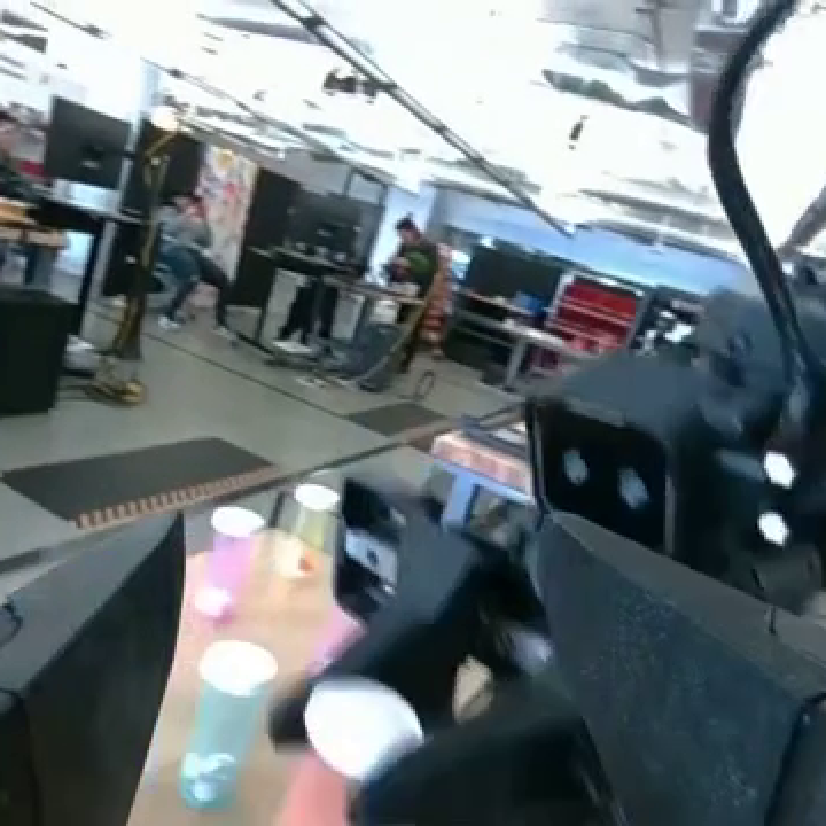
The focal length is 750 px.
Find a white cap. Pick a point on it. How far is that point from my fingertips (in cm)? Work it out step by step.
Where the fingertips would meet: at (378, 549), depth ≈ 11.0 cm
White cap: at (363, 726), depth ≈ 17.2 cm
Ahead = object depth − fingertip depth = 17.2 − 11.0 = 6.2 cm
Right of the fingertips ≈ 0.2 cm
Down from the fingertips ≈ 5.2 cm
Distance = √(ahead² + right² + down²) = √(6.2² + 0.2² + 5.2²) = 8.1 cm
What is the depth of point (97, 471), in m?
3.14
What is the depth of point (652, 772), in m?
0.08
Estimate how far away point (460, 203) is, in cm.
572.8
